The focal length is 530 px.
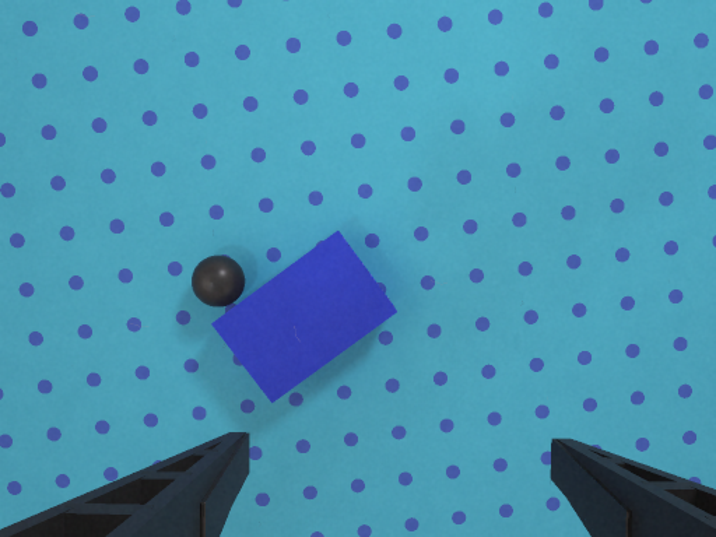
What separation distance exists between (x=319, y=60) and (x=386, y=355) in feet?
0.546

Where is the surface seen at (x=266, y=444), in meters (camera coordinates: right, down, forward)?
(-0.052, 0.100, 0.302)

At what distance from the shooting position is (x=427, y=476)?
304mm

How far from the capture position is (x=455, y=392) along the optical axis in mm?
301

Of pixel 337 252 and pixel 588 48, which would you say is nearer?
pixel 337 252

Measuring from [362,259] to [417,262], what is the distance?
0.030 metres

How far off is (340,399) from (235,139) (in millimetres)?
156

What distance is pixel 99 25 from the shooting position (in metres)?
0.284

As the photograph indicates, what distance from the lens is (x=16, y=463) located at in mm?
300

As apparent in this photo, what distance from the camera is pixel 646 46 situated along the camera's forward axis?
28.9 centimetres

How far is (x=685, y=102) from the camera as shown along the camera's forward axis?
0.292 m

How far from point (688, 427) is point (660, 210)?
0.126m

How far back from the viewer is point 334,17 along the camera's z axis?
28.5 cm

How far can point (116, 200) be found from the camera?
0.953 feet

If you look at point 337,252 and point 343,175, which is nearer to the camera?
point 337,252

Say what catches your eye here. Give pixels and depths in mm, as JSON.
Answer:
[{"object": "ball", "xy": [218, 281], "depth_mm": 267}, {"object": "block", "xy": [305, 316], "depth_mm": 270}]

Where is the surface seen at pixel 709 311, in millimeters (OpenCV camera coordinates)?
(199, 24, 300)
